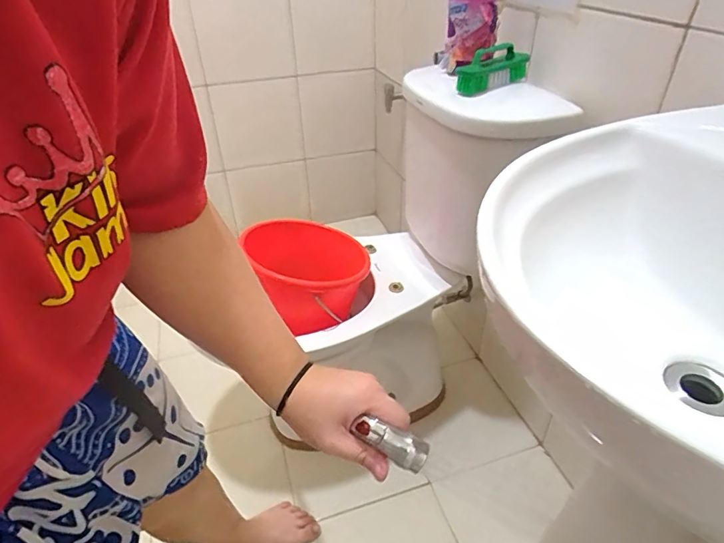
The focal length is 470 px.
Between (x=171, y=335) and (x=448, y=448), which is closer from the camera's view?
(x=171, y=335)

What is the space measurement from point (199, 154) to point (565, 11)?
72.3cm

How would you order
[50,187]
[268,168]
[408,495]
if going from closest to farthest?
[50,187]
[408,495]
[268,168]

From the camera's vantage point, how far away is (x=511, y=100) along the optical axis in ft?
2.658

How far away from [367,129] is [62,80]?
1525 mm

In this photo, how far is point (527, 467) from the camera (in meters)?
1.038

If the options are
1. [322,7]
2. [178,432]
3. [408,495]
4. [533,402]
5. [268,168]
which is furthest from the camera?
[268,168]

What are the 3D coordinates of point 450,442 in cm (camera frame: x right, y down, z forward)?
(21.2, 40.9, 111.4)

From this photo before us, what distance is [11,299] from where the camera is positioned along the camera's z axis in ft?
0.657

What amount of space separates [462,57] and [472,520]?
914 mm

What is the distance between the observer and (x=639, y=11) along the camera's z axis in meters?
0.625

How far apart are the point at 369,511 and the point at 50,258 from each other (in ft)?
3.136

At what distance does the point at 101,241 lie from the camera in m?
0.237

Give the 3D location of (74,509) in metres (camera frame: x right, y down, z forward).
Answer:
(-0.254, 0.210, 0.412)

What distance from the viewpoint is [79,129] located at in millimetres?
199

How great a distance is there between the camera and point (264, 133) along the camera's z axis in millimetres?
1579

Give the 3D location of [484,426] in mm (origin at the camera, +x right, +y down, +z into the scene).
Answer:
(297, 376, 1135)

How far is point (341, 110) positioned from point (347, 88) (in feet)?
0.252

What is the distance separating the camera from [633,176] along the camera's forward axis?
524mm

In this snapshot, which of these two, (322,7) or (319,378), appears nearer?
(319,378)

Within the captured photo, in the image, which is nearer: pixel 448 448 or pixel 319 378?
pixel 319 378

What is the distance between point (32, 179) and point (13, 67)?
47 millimetres

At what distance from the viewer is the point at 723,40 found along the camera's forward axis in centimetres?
56.9
